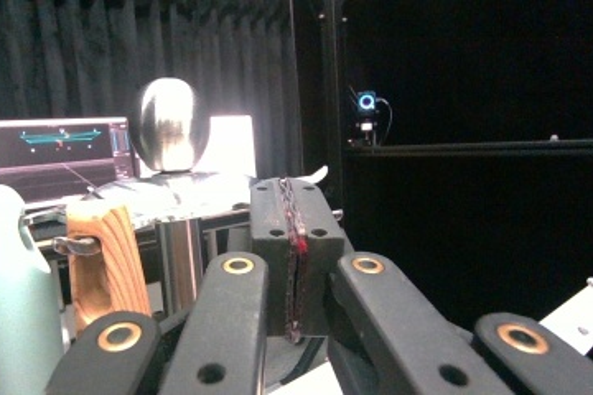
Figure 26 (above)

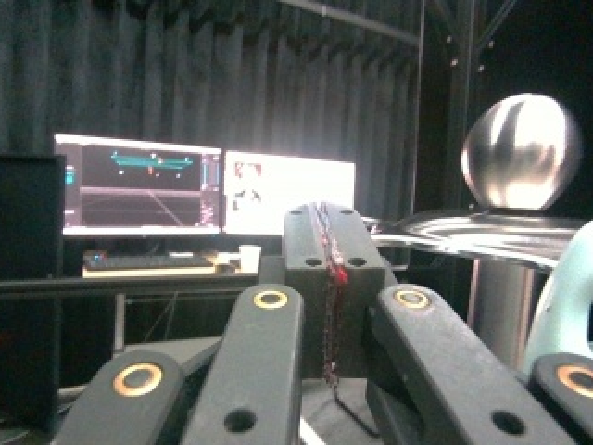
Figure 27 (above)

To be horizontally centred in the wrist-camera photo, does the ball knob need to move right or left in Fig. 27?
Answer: left
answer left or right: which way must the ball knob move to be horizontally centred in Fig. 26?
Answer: right
